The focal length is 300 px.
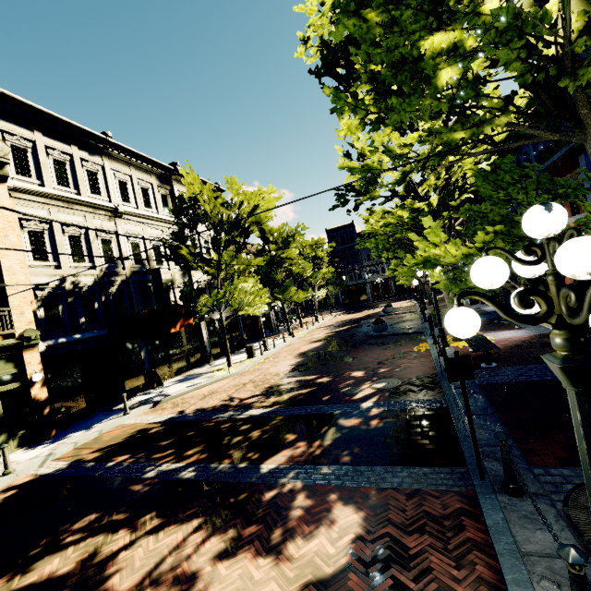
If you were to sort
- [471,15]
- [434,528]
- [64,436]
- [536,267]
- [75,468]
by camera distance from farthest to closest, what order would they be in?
[64,436] → [75,468] → [434,528] → [471,15] → [536,267]

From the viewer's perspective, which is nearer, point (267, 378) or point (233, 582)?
point (233, 582)

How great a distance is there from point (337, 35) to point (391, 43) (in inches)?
25.0

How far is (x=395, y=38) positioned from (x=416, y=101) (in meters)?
0.82

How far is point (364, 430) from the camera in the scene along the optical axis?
723 centimetres

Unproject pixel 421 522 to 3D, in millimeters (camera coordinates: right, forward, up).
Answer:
(1813, 4250, -3261)

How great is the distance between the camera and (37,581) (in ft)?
15.2

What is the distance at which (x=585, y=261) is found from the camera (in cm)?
163

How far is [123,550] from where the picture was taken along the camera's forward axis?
489 cm

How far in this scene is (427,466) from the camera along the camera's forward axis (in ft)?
17.8

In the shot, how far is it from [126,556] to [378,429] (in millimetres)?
5374

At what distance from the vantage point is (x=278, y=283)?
998 inches

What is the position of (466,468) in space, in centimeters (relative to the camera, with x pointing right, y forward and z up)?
(300, 517, -303)

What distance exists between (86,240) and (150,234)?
4157 millimetres

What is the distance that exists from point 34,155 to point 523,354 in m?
21.5

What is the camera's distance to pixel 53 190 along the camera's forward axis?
1359cm

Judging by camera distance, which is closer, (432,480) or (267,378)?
(432,480)

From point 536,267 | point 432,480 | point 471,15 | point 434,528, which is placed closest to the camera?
point 536,267

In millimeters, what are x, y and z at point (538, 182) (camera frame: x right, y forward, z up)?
(3631, 4410, 1688)

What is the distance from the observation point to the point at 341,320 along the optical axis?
3172cm

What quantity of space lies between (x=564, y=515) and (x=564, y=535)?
33 centimetres

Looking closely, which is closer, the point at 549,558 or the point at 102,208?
the point at 549,558

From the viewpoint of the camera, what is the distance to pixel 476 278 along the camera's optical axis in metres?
2.19
